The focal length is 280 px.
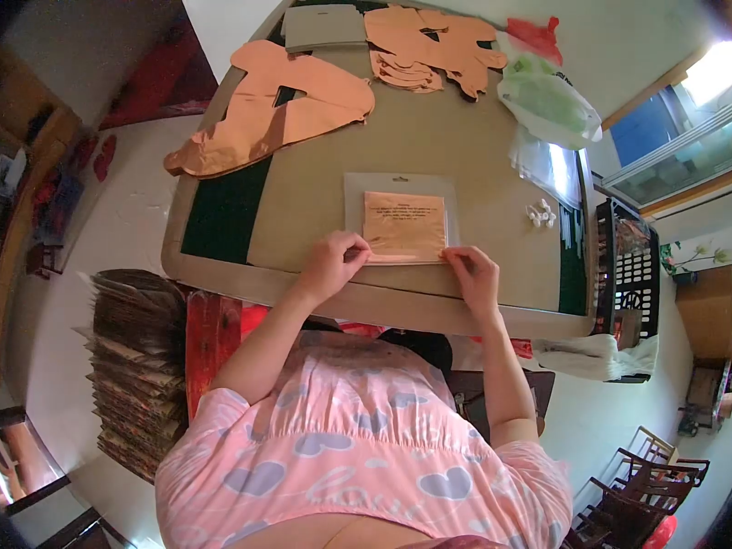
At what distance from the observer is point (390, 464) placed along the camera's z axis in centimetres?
22.1

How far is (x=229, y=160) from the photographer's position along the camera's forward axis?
440 millimetres

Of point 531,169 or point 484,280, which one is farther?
point 531,169

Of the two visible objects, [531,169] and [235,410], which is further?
[531,169]

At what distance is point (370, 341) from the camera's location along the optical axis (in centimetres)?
57.7

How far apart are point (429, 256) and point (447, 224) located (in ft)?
0.216

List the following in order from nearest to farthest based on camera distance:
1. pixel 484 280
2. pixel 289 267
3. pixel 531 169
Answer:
1. pixel 484 280
2. pixel 289 267
3. pixel 531 169

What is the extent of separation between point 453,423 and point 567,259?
45.2cm

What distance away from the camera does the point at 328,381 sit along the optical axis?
35.8cm

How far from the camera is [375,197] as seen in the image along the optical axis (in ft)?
1.481

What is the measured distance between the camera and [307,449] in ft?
0.749

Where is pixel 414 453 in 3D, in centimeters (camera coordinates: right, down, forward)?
(4.9, 17.9, 23.8)

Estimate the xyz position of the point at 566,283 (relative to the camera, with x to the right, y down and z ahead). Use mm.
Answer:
(436, 21, 497)

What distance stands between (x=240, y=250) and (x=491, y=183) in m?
0.475

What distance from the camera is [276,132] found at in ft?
1.490

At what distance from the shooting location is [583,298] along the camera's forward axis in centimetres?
49.6

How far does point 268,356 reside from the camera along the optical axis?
1.171 ft

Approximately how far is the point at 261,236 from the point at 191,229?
0.142m

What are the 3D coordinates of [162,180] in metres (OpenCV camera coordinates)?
(-1.015, -0.467, 1.074)

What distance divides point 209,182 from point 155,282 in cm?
20.3

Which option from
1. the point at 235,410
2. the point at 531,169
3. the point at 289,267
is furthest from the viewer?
the point at 531,169

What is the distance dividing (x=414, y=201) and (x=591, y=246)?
463mm

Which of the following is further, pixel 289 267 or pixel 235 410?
pixel 289 267
